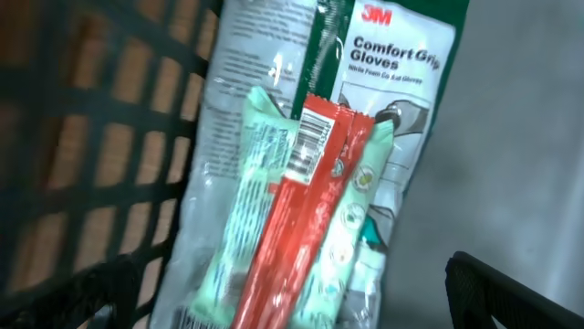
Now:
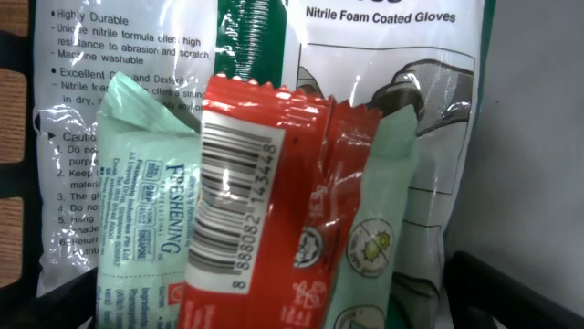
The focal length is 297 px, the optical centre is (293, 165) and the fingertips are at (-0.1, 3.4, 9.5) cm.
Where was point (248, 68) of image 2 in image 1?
[314, 89]
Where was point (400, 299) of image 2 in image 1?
[372, 216]
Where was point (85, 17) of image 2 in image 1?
[239, 53]
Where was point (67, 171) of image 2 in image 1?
[214, 127]
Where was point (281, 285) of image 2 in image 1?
[324, 182]
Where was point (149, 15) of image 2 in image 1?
[269, 56]
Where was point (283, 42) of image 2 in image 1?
[334, 79]
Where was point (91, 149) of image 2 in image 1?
[229, 118]
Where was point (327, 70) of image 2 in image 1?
[354, 97]
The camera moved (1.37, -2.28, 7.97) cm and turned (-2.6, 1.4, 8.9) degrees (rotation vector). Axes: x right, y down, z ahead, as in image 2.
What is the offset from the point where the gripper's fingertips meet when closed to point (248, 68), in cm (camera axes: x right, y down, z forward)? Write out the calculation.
Match in image 1: (314, 89)
Lens distortion: small
Corrected for the turn = (314, 89) rotated by (2.6, -1.4, -8.9) degrees = (294, 73)
Disparity in x = 294 - 248 = 46 px
Pixels from centre = 294 - 293 = 1 px
Depth = (focal length * move right - pixels from centre * move ahead) / disparity = (297 * 1.37 - 1 * 7.97) / 46 = (406.89 - 7.97) / 46 = 398.92 / 46 = 8.7 cm
Right of the camera = (x - centre x) * depth / focal length = (248 - 293) * 8.7 / 297 = -1.3 cm
Down from the camera = (y - centre y) * depth / focal length = (68 - 165) * 8.7 / 297 = -2.8 cm
From the fingertips = (right, down, depth) - fingertips = (-1.3, -2.8, 8.7) - (-0.1, 3.4, 9.5) = (-1.2, -6.2, -0.8) cm
Between the fingers? no
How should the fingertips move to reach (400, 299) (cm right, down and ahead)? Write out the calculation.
Match in image 1: (372, 216)
Lens distortion: small
Corrected for the turn = (372, 216) rotated by (2.6, -1.4, -8.9) degrees = (370, 190)
Disparity in y = 190 - 299 = -109 px
Pixels from centre = 190 - 165 = 25 px
Depth = (focal length * move down - pixels from centre * move ahead) / disparity = (297 * (-2.28) - 25 * 7.97) / (-109) = (-677.16 - 199.25) / (-109) = -876.41 / (-109) = 8.0 cm
Right of the camera = (x - centre x) * depth / focal length = (400 - 293) * 8.0 / 297 = 2.9 cm
Down from the camera = (y - centre y) * depth / focal length = (299 - 165) * 8.0 / 297 = 3.6 cm
From the fingertips = (right, down, depth) - fingertips = (2.9, 3.6, 8.0) - (-0.1, 3.4, 9.5) = (3.0, 0.2, -1.5) cm
Between the fingers? maybe
